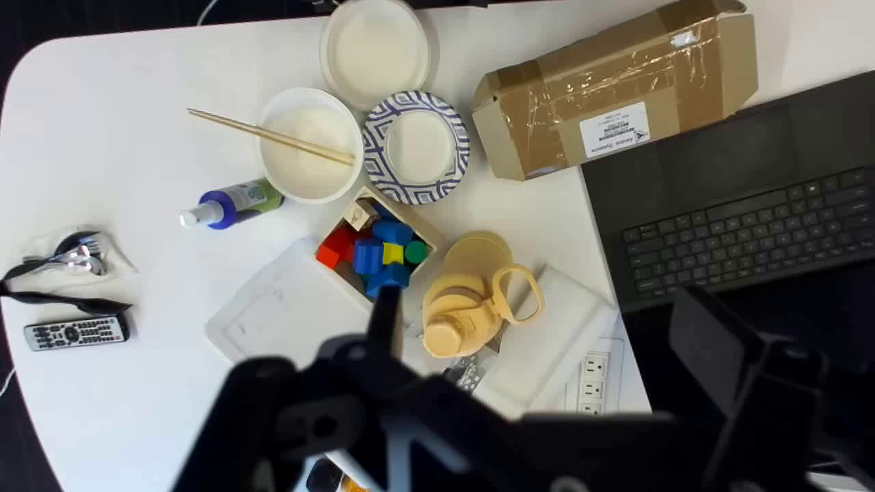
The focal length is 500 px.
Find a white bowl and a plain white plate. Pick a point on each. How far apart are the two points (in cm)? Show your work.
White bowl: at (308, 170), depth ≈ 72.9 cm
Plain white plate: at (374, 51), depth ≈ 68.1 cm
Offset in the image plane ≈ 18.5 cm
Depth offset = 72.9 - 68.1 = 4.8 cm
Distance = √(offset in the image plane² + depth offset²) = √(18.5² + 4.8²) = 19.1 cm
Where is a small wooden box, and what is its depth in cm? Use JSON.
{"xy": [415, 219], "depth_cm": 72.1}
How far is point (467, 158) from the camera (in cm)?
67.7
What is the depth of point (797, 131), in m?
0.629
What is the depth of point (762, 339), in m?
0.126
